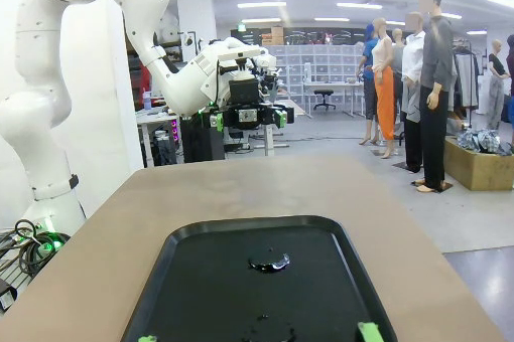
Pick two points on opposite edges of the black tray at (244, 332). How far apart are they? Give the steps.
Real span ≈ 25.5 cm
Opposite edges: (133, 315), (380, 301)
Apparent span = sqrt((380 - 133)^2 + (315 - 301)^2) = 247 px
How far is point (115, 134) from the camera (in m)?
1.87
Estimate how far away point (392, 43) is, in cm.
338.8
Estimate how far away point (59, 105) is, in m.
0.79
